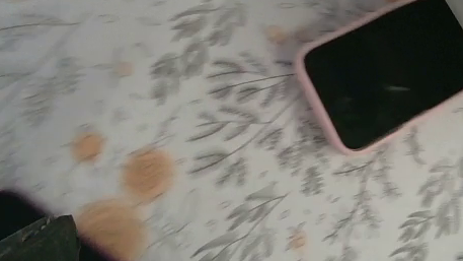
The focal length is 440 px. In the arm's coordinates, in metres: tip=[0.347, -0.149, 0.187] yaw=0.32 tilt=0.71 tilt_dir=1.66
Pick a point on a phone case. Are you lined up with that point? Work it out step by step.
Phone case: pixel (324, 121)
Spot straight below the gripper: (229, 212)
Offset right in the picture ≈ 0.058 m
Offset up in the picture ≈ 0.054 m
Picture right, in the arm's axes = (cos(yaw), sin(yaw)) = (cos(0.32), sin(0.32)) = (0.949, 0.315)
Picture up, in the arm's axes = (-sin(yaw), cos(yaw)) = (-0.315, 0.949)
Move = offset right · picture right + offset up · picture up = 0.058 · (0.949, 0.315) + 0.054 · (-0.315, 0.949) = (0.038, 0.070) m
Goal = tip + move = (0.347, -0.149) + (0.038, 0.070) = (0.385, -0.079) m
Length of the move = √(0.038² + 0.070²) = 0.080 m
Lined up (within 0.02 m)? 0.080 ≥ 0.02, so no
